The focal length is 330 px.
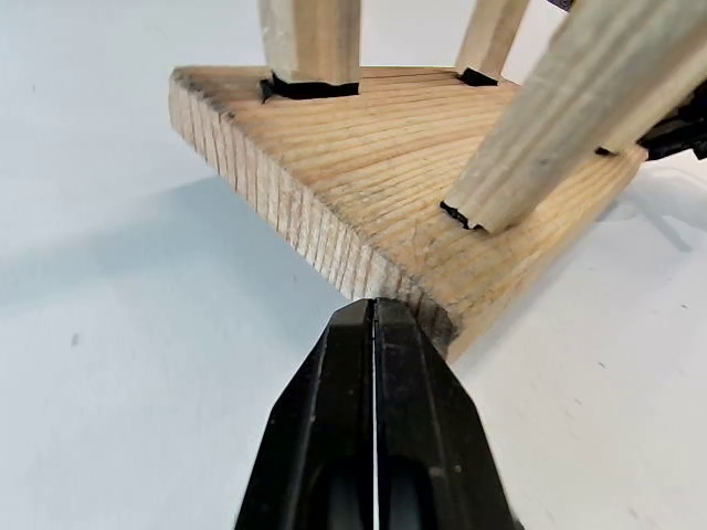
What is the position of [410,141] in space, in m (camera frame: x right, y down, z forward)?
(0.018, -0.056, 0.130)

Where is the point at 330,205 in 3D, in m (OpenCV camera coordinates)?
(-0.010, -0.023, 0.096)

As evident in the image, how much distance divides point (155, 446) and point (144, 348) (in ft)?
0.103

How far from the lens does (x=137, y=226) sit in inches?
5.20

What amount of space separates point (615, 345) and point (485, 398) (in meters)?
0.077

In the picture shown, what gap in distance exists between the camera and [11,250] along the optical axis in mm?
117

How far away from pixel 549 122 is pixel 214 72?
115 mm

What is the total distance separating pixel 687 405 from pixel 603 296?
0.057 meters

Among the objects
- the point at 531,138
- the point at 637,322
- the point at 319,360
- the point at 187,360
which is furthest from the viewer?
the point at 637,322

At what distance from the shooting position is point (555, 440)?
0.119m

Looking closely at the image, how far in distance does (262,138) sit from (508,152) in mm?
73

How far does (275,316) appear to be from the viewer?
122mm

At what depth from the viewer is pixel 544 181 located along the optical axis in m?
0.093

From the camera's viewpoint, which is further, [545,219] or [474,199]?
[545,219]

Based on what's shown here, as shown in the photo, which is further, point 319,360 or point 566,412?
point 566,412

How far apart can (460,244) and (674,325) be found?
0.487 ft

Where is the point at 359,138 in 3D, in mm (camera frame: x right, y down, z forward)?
(-2, -53, 121)

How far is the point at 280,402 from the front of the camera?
0.062 m

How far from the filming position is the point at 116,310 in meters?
0.113

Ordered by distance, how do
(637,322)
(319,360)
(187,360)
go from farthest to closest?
(637,322)
(187,360)
(319,360)

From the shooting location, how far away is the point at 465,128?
15.5 cm

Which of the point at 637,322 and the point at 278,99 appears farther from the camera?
the point at 637,322

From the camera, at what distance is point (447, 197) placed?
107mm
